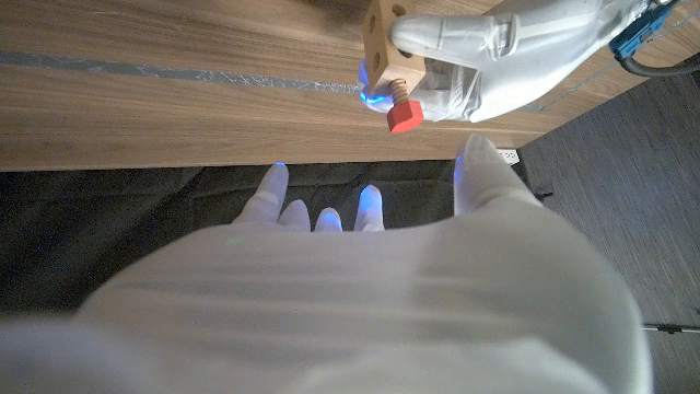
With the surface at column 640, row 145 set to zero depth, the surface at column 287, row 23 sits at -93.3 cm.
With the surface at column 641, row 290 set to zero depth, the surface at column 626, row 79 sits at -73.4 cm.
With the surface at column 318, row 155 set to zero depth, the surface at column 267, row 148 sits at -8.2 cm.
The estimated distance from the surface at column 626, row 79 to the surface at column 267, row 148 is 81.9 cm.
